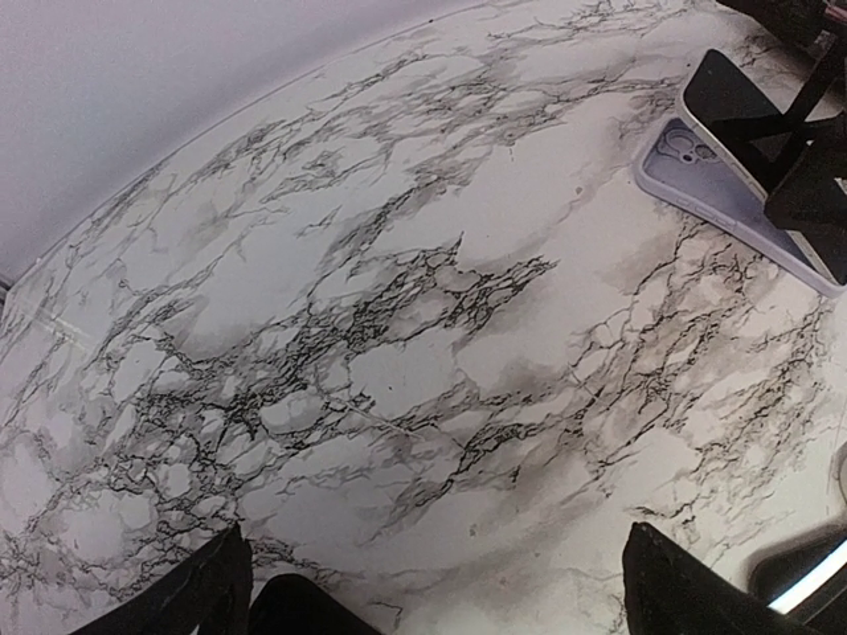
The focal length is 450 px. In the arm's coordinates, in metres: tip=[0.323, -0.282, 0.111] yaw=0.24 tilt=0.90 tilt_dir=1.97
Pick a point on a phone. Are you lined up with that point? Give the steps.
Phone: pixel (719, 95)
Where the gripper would land, going straight down: (482, 544)
Gap right in the picture: about 0.147 m
Gap up in the picture: about 0.191 m
Picture right, in the arm's axes = (cos(yaw), sin(yaw)) = (cos(0.24), sin(0.24)) = (0.971, 0.238)
Picture up, in the arm's axes = (-sin(yaw), cos(yaw)) = (-0.238, 0.971)
Move = gap right * picture right + gap up * picture up = 0.147 * (0.971, 0.238) + 0.191 * (-0.238, 0.971) = (0.097, 0.220) m
New position = tip + move = (0.323, -0.282) + (0.097, 0.220) = (0.420, -0.062) m
Length of the move = sqrt(0.097^2 + 0.220^2) = 0.240 m
Lined up (within 0.02 m)? 0.240 >= 0.02, so no
